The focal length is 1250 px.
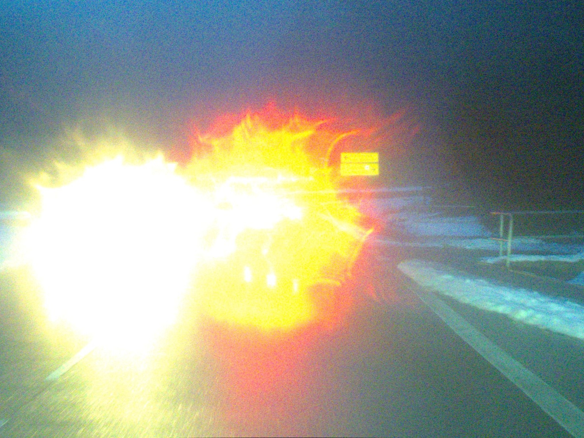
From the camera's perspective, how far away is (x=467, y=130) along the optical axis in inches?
1447

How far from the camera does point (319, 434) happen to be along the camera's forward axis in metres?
8.13

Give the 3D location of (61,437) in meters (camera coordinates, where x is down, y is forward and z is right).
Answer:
(1.39, 8.00, -1.48)

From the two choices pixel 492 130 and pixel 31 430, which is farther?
pixel 492 130

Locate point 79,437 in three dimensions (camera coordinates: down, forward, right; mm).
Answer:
(1377, 7916, -1349)

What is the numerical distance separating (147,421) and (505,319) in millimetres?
7968

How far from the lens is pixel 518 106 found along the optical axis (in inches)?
1425

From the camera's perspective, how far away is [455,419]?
871cm

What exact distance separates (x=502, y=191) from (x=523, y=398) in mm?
25873

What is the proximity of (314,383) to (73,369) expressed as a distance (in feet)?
7.50

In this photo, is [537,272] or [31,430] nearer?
[31,430]

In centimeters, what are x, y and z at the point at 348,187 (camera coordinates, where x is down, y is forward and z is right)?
(-185, 7300, 332)

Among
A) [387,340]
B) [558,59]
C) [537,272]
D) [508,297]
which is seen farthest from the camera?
[387,340]

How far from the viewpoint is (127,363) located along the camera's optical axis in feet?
39.5

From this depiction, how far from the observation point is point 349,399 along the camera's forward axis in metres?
9.65

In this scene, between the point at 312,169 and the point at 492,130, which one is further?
the point at 312,169

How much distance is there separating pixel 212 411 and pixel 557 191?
26622 millimetres

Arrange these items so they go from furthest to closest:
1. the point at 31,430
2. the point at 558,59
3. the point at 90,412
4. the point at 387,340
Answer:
the point at 387,340, the point at 558,59, the point at 90,412, the point at 31,430

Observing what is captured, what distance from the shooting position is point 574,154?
34.7m

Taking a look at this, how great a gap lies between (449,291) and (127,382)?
9.29 m

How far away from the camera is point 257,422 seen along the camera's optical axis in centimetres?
865

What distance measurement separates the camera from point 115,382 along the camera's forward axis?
409 inches

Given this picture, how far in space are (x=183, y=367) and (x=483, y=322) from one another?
4990 mm
